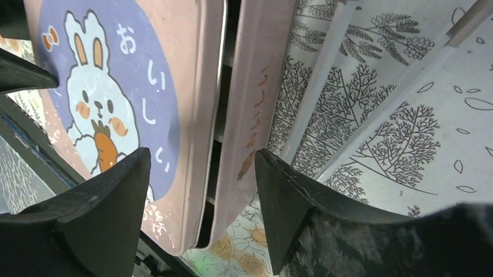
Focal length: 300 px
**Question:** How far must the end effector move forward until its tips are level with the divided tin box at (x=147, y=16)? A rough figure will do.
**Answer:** 4 centimetres

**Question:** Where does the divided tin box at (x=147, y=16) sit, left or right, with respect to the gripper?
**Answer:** Left

